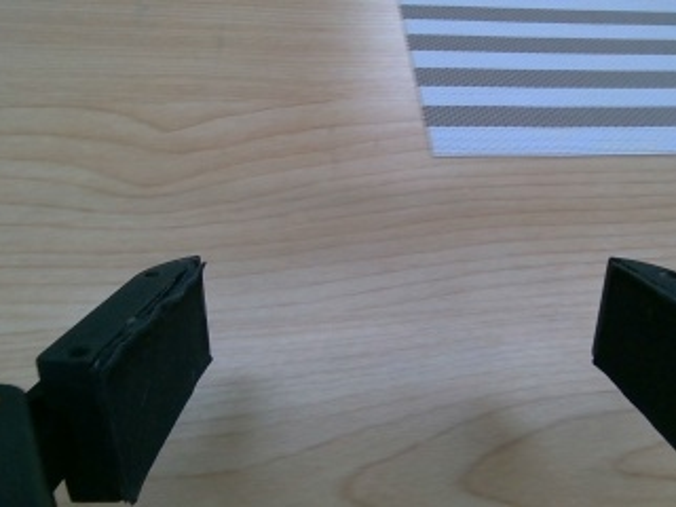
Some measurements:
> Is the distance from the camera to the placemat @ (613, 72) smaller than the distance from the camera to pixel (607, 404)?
no
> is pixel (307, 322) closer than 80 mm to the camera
no
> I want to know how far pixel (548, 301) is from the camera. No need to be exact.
approximately 133 mm
